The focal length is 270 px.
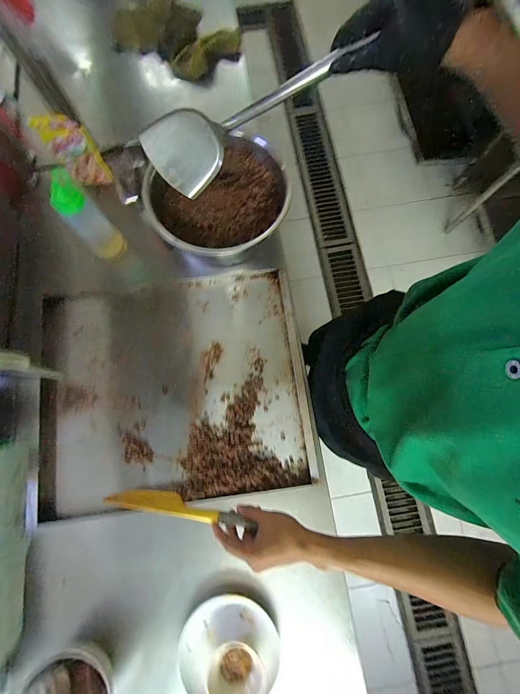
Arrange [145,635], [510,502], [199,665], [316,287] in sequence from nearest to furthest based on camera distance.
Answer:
1. [510,502]
2. [199,665]
3. [145,635]
4. [316,287]

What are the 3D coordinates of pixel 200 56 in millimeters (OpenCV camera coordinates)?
(-192, -932, 872)

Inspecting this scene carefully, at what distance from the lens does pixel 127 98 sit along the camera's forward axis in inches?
38.57

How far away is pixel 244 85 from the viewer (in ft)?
3.103

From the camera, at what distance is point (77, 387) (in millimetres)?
664

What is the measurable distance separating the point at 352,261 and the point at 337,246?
143 mm

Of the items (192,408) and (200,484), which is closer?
(200,484)

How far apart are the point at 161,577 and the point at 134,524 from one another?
0.421 feet

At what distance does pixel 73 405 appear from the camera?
0.648 metres

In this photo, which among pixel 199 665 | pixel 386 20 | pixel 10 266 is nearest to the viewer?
pixel 386 20

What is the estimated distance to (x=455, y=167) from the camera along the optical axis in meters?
1.676

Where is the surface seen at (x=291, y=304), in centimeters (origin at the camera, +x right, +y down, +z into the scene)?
(7.6, -10.3, 66.1)

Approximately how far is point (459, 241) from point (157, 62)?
6.174 feet

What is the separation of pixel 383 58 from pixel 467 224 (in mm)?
1750

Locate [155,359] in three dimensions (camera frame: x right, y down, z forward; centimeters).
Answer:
(-26.5, 3.1, 68.6)

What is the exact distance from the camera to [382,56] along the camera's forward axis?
0.361 m

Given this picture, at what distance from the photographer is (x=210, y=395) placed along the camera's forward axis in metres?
0.658

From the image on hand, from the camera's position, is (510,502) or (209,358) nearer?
(510,502)

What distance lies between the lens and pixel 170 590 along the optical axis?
0.604m

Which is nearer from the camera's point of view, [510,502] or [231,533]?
[510,502]

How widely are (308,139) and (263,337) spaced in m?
1.718

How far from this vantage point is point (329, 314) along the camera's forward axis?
5.452ft

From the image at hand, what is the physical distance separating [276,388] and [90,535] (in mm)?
502
